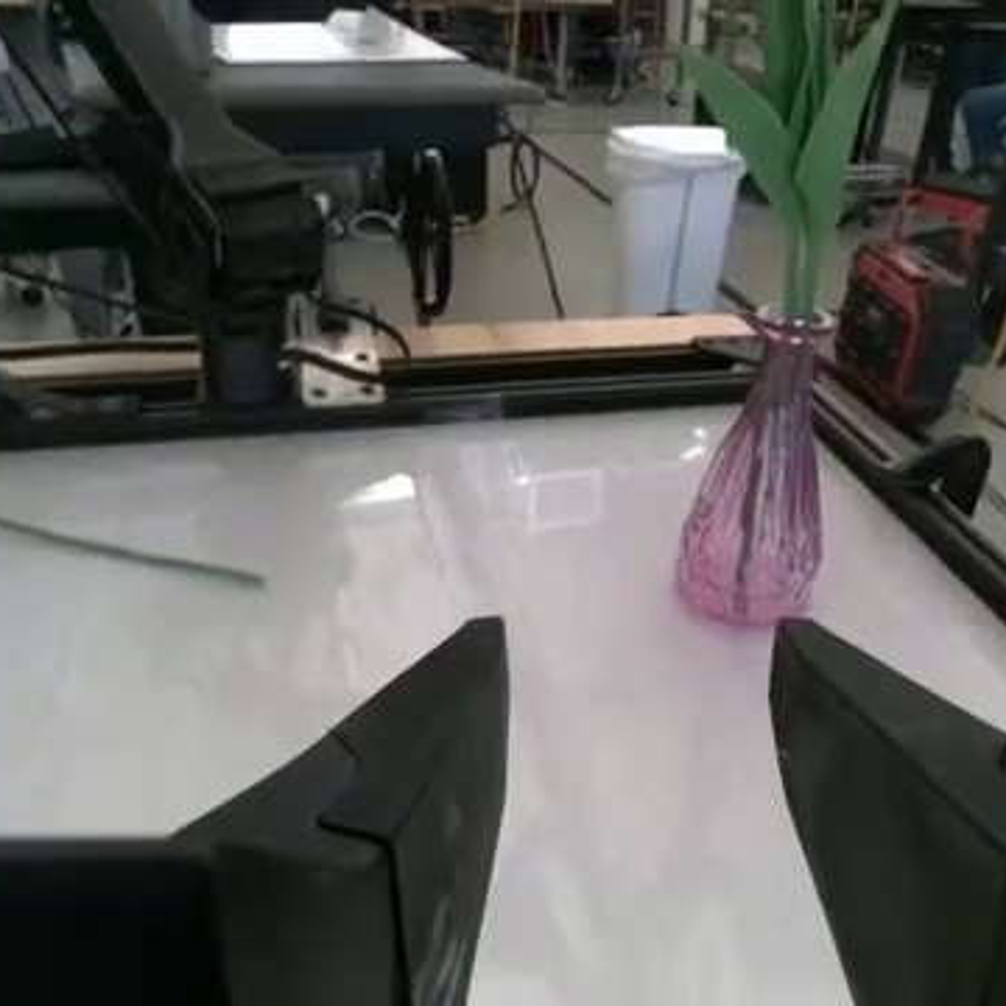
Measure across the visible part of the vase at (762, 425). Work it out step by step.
Physical span ~ 15.3 cm
Edges: (742, 624), (775, 310)
Span in the image = sqrt((775 - 742)**2 + (624 - 310)**2) = 316 px
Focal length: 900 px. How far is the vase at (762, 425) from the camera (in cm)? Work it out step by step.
Depth = focal length * physical span / span in the image = 900 * 15.3 / 316 = 43.6 cm
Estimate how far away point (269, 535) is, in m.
0.495
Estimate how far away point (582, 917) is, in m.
0.308
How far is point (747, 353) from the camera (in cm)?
69.2
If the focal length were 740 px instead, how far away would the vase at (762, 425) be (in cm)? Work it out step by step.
Depth = focal length * physical span / span in the image = 740 * 15.3 / 316 = 35.8 cm
